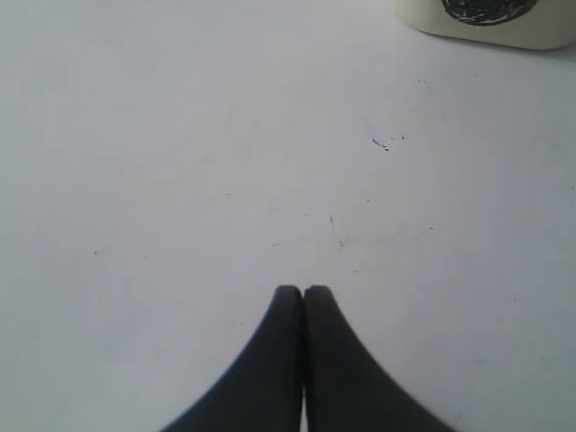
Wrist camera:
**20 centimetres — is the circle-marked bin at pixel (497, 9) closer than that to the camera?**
No

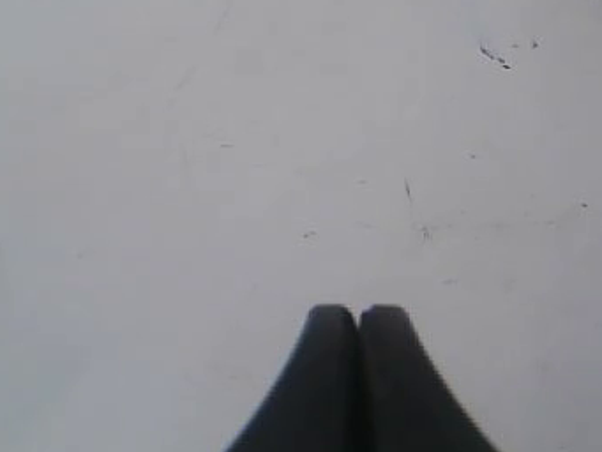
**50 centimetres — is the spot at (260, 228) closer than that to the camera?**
Yes

